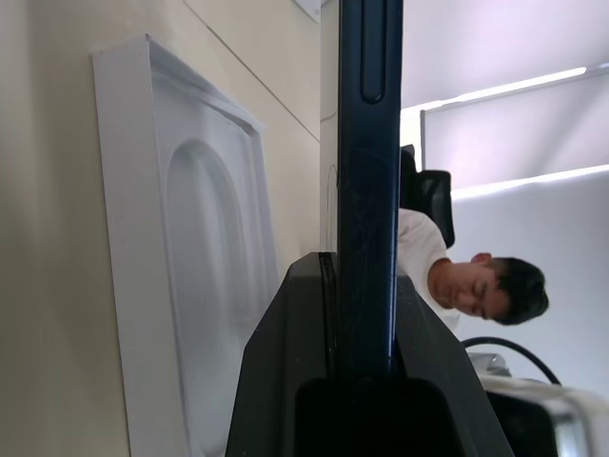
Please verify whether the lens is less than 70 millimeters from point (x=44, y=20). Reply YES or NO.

NO

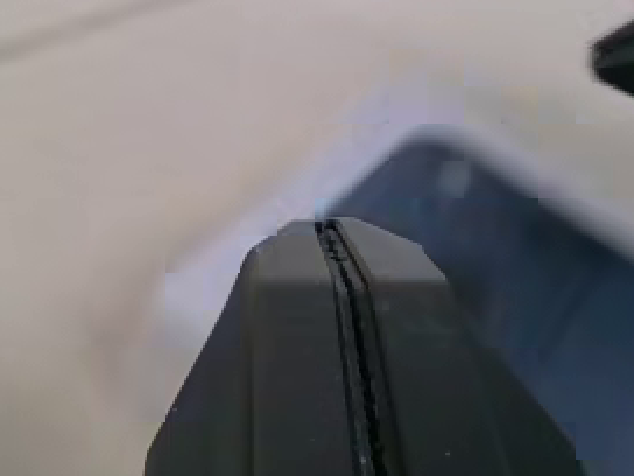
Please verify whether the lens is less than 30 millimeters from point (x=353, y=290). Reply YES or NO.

NO

